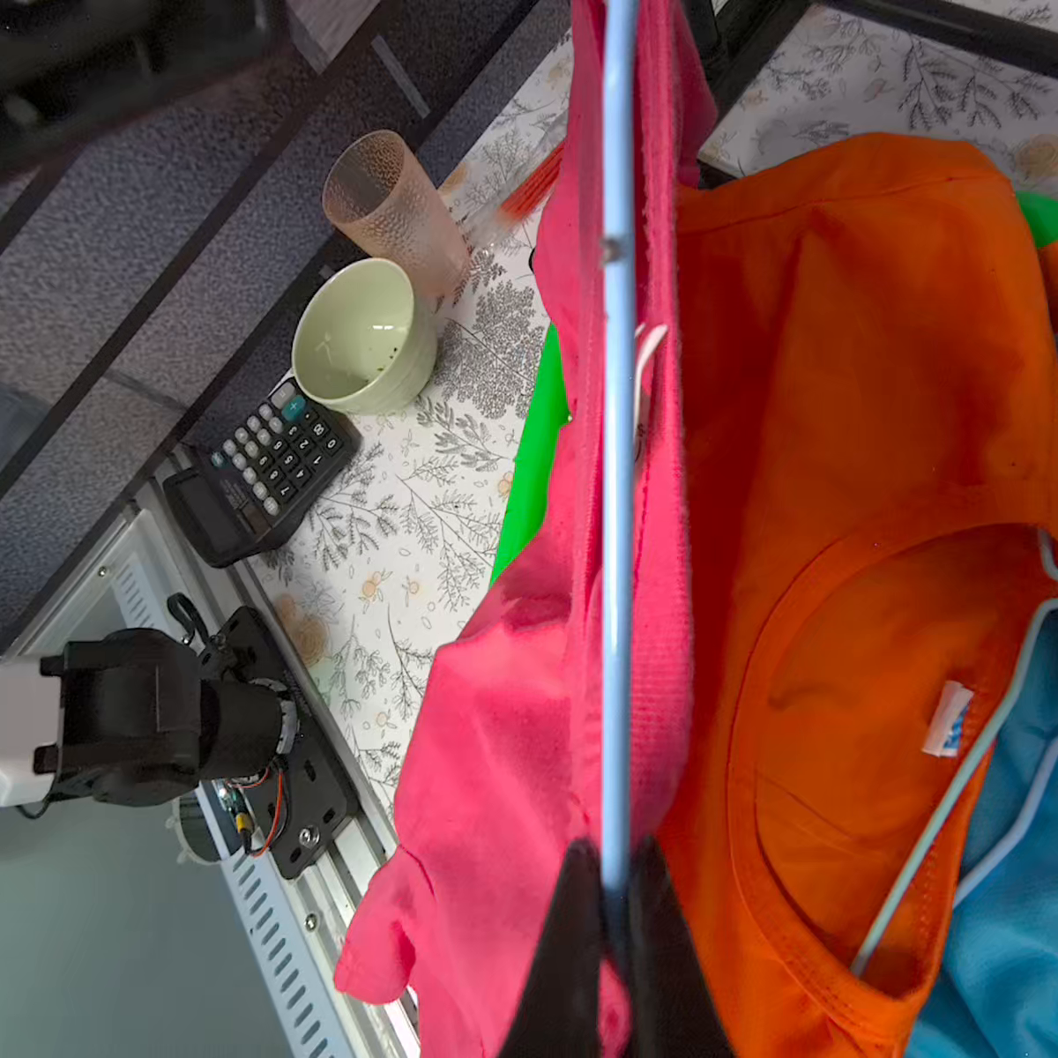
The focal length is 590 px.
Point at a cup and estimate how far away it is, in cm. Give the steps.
Position in the image: (361, 182)
Edge pixels: (361, 248), (436, 193)
Apparent size = √((436 − 361)² + (248 − 193)²) = 93 px
Physical size ≈ 6.9 cm
Depth = focal length × physical size / apparent size = 590 × 6.9 / 93 = 43.8 cm
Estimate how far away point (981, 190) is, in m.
0.244
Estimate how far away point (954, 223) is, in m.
0.245
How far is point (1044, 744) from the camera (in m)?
0.202
